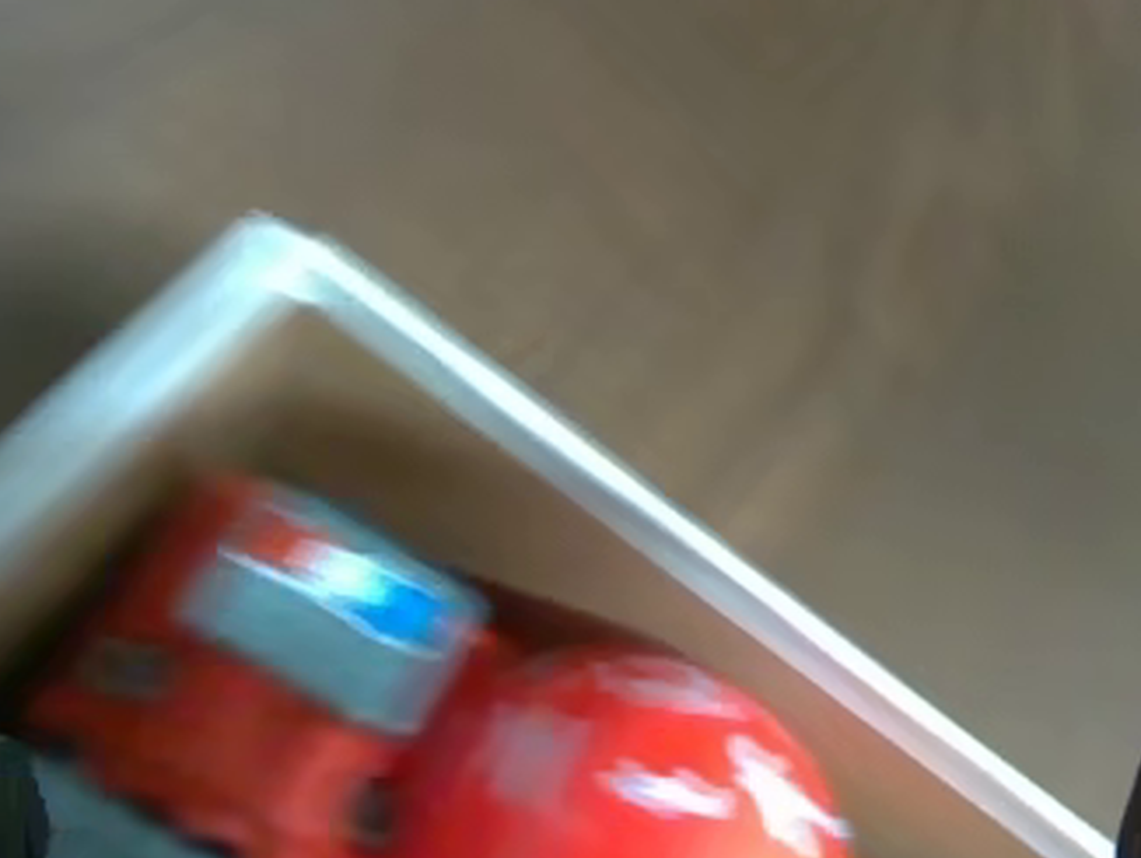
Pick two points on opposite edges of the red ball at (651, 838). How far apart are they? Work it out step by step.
Physical span ≈ 6.4 cm
Edge pixels: (397, 838), (845, 838)
Span in pixels = 845 − 397 = 448 px
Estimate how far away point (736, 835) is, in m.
0.151
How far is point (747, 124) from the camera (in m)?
0.339
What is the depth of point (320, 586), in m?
0.156
